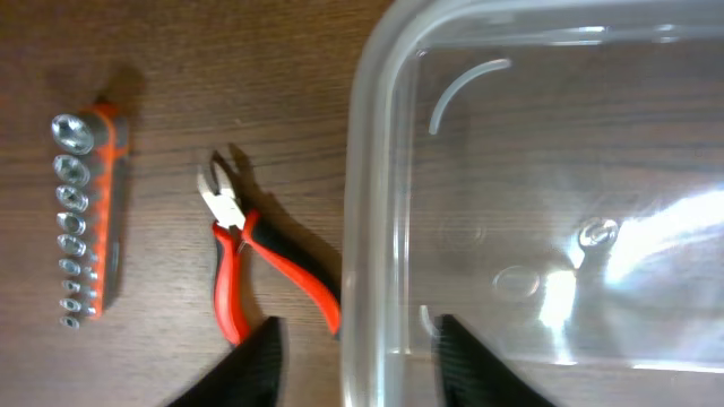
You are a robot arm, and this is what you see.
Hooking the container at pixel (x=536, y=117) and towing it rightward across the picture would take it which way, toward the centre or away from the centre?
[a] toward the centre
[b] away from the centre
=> [b] away from the centre
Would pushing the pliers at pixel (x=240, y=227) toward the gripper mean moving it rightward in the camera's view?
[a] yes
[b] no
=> [a] yes
